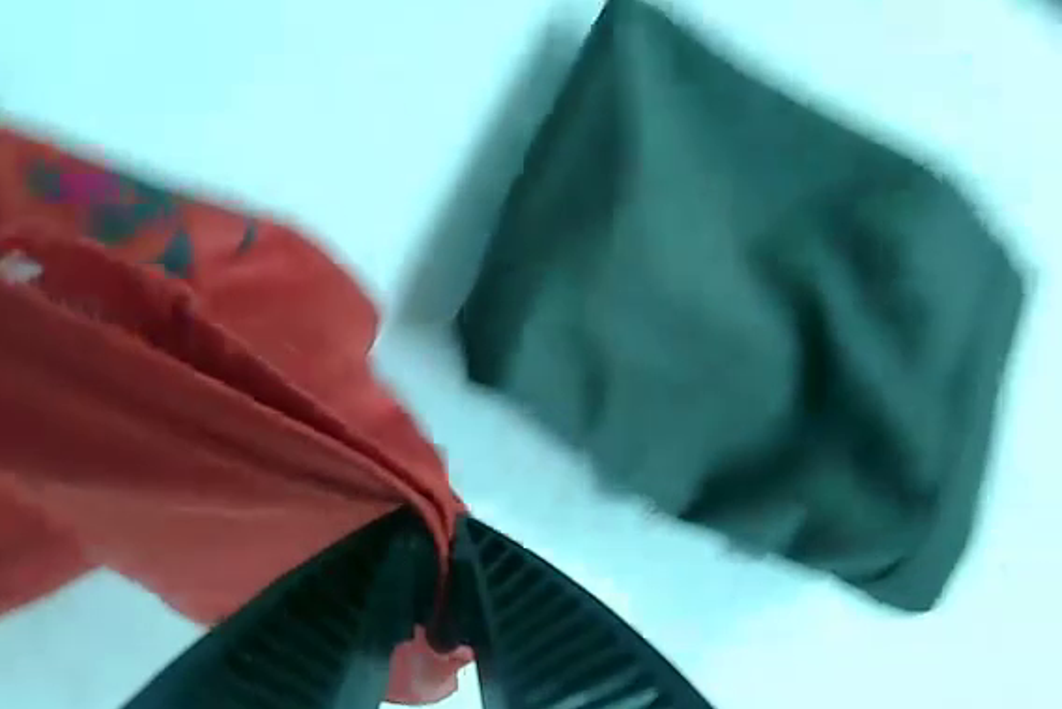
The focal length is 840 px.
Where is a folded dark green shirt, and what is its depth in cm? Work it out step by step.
Pixel: (745, 339)
Edges: (514, 182), (994, 434)
Span in pixels = sqrt((994 - 514)^2 + (434 - 182)^2) = 542 px
Actual span: about 17.6 cm
Distance from the camera = focal length * actual span / span in pixels = 840 * 17.6 / 542 = 27.3 cm
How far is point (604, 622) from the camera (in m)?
0.106
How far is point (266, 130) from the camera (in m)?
0.255
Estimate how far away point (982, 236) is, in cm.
28.9
